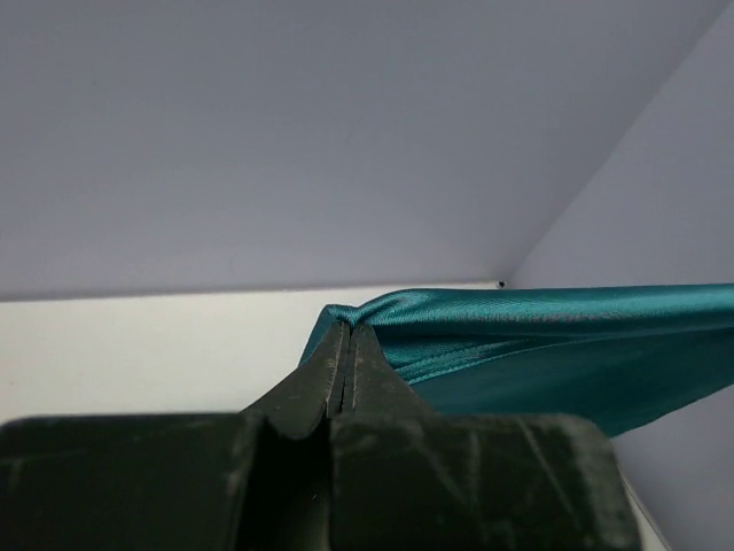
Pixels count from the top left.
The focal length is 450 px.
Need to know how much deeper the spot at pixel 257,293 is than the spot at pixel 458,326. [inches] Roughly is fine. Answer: 25
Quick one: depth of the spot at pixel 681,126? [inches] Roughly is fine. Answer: 30
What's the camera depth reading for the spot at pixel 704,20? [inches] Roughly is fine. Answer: 27
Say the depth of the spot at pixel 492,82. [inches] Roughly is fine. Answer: 26
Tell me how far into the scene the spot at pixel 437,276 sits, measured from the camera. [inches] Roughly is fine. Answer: 39
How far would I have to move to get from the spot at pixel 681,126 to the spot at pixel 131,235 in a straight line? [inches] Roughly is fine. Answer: 36
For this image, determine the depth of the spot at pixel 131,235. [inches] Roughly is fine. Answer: 25
